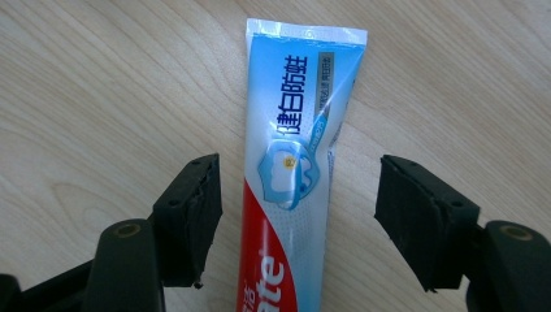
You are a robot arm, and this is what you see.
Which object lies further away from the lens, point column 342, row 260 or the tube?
point column 342, row 260
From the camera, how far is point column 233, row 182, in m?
approximately 0.146 meters
